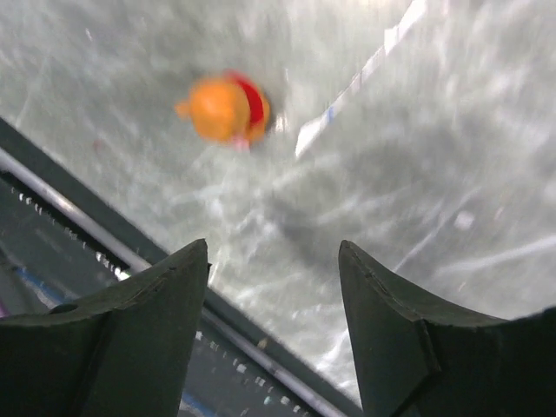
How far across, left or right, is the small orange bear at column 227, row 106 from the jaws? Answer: 0.7 in to the left
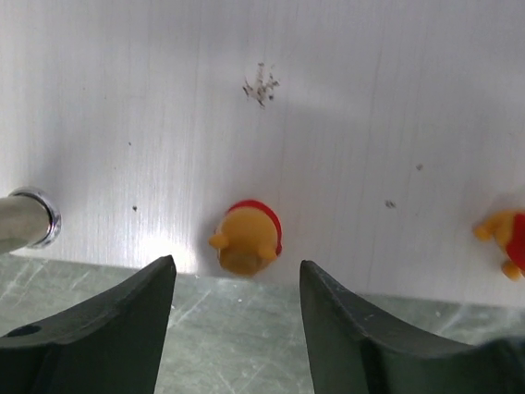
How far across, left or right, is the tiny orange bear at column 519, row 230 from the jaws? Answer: 4.5 in to the right
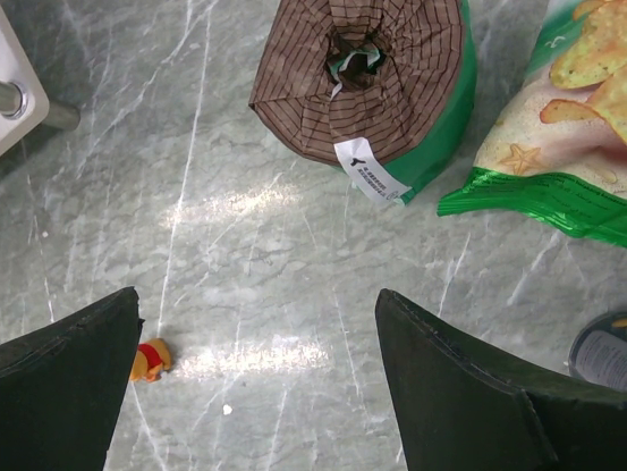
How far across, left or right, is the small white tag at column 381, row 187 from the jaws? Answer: 2.6 in to the right
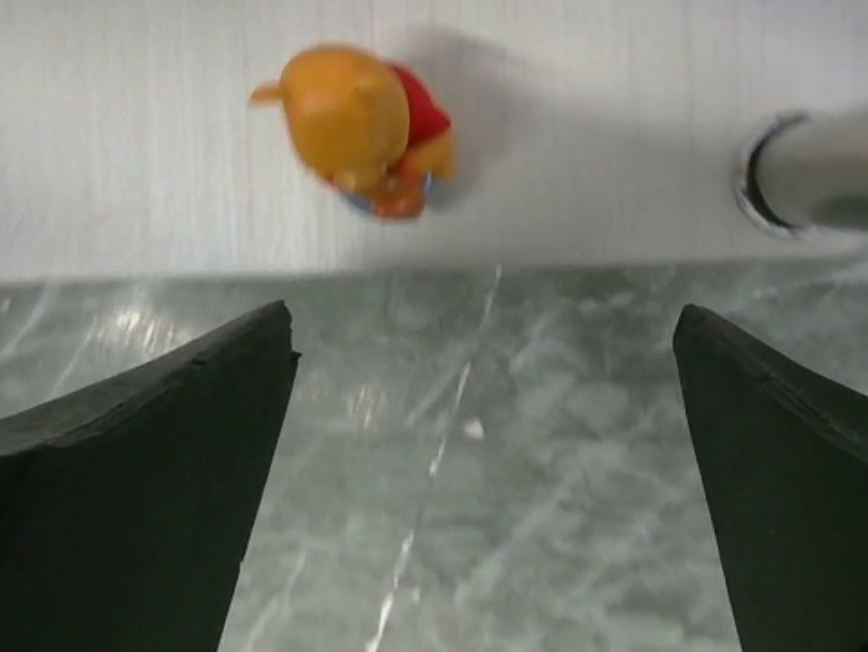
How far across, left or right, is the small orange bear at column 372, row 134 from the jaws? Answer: 0.8 in to the left
